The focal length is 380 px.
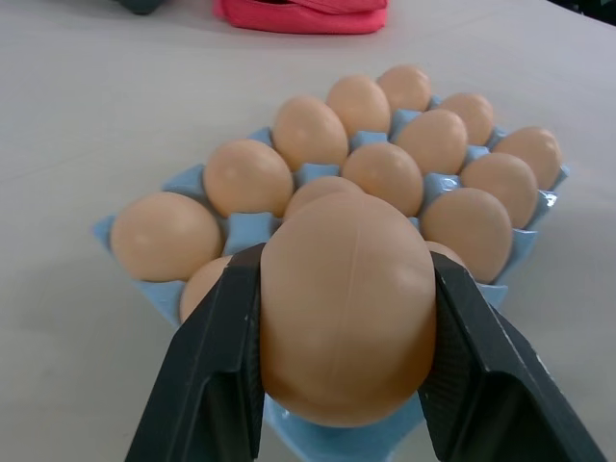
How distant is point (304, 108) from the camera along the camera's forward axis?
0.631 ft

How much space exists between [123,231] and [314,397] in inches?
3.95

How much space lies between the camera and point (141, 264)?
0.453ft

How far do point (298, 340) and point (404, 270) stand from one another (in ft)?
0.077

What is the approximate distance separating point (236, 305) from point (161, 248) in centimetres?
8.3

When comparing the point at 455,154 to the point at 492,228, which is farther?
the point at 455,154

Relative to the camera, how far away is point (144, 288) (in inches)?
5.46

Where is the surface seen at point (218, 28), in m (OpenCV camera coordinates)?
(-0.085, -0.198, 0.362)

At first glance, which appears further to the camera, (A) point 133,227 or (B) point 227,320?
(A) point 133,227

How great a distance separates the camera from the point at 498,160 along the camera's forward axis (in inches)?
7.23

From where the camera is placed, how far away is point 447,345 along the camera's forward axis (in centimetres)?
6.7

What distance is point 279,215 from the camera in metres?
0.166

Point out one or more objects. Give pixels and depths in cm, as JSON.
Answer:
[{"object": "carton", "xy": [244, 231], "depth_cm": 15.2}]

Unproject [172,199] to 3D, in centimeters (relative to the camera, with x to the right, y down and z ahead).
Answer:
(-5.3, -1.3, 14.9)

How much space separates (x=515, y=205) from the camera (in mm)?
179

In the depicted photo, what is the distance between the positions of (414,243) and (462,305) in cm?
1.6

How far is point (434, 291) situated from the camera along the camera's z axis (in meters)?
0.074

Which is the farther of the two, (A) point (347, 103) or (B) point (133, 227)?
(A) point (347, 103)
